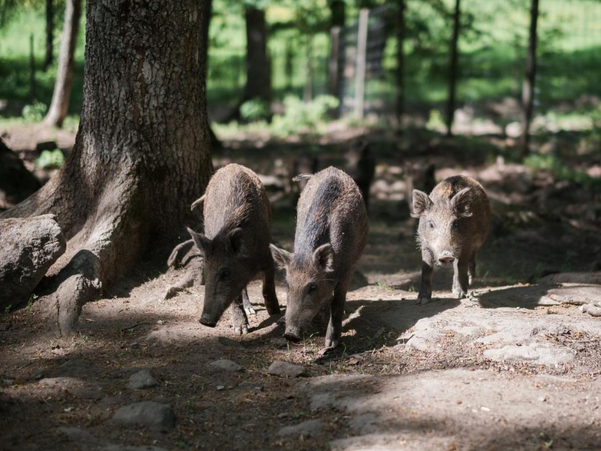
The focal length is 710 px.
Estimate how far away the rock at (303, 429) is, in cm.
401.2
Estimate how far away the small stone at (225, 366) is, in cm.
492.2
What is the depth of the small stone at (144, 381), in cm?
455.9
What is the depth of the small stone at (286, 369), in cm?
489.8
